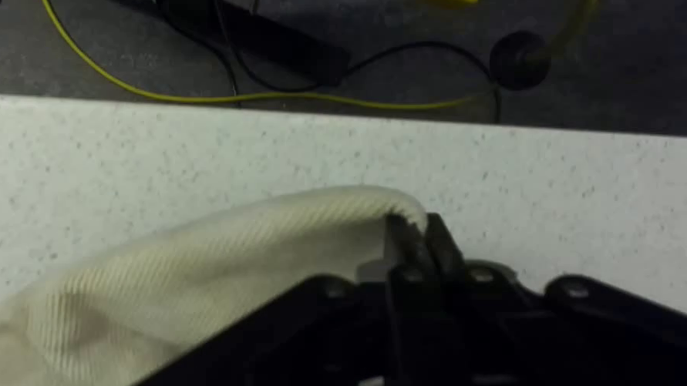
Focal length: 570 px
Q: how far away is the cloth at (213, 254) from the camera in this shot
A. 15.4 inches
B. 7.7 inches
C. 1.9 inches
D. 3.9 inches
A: B
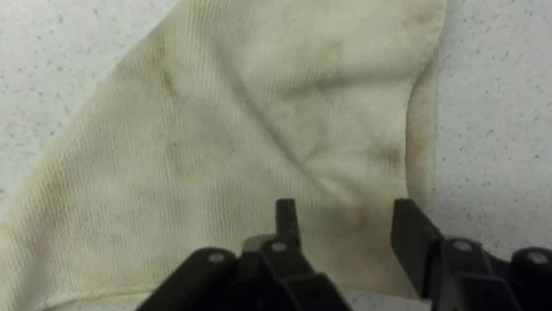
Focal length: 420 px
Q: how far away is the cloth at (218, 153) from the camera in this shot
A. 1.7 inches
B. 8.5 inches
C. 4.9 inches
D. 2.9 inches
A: B
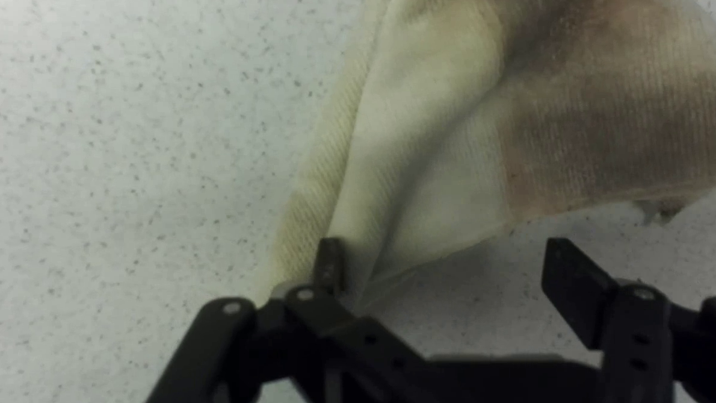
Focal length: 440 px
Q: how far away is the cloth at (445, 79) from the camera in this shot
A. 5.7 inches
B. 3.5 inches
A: A
